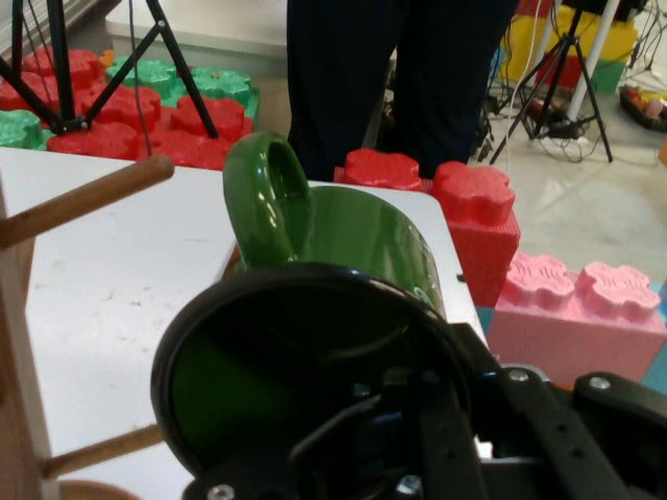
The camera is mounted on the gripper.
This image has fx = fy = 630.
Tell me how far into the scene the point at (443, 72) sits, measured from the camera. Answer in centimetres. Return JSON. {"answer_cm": 104}
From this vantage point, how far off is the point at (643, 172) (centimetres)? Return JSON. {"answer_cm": 258}
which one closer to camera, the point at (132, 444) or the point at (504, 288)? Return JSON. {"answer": "point at (132, 444)"}
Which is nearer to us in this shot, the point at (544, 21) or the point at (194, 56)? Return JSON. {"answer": "point at (194, 56)"}
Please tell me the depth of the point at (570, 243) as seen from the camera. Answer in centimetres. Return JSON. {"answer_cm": 205}
